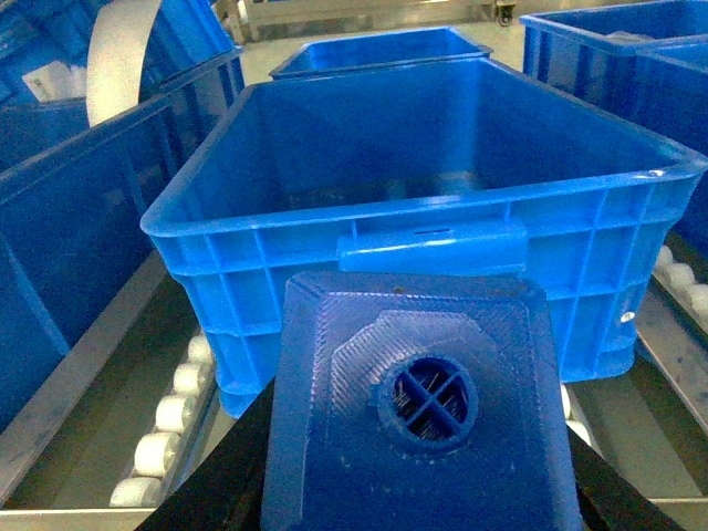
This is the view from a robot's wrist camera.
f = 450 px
farther of the open crate at (443, 237) and the surface at (685, 70): The surface at (685, 70).
the surface at (579, 19) depth beyond the surface at (241, 474): 830 mm.
the surface at (129, 153) distance from lens: 512 mm.
the surface at (574, 210) observed depth: 243 mm.
range the surface at (685, 70) to the open crate at (443, 237): 407 mm.
depth to the surface at (454, 325): 67 mm.
measured depth of the surface at (104, 133): 456 mm.
Distance (the surface at (104, 133), the surface at (579, 19)): 908 mm.
